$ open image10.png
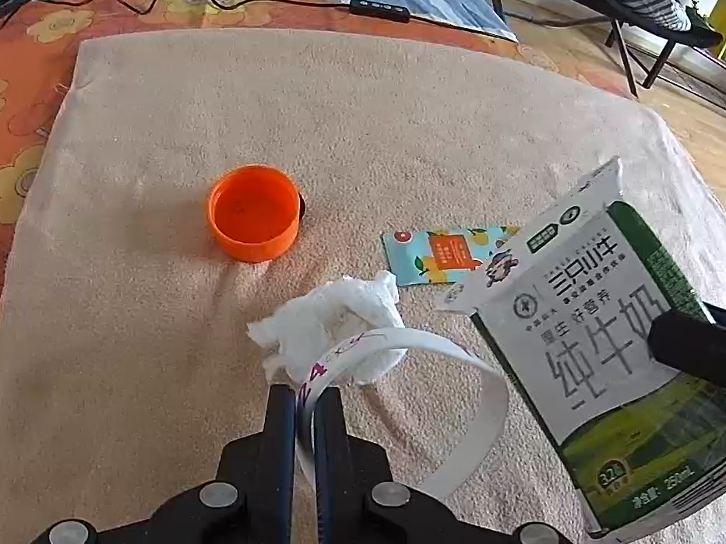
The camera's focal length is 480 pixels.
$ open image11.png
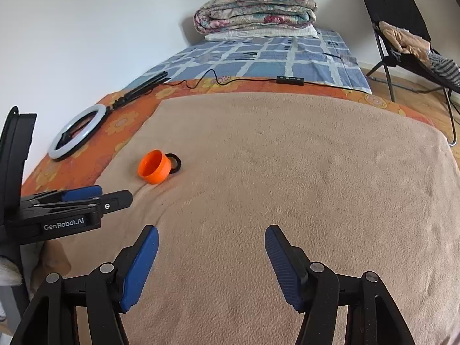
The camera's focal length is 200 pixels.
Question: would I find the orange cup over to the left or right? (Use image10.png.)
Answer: left

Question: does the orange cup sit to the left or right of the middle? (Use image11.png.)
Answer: left

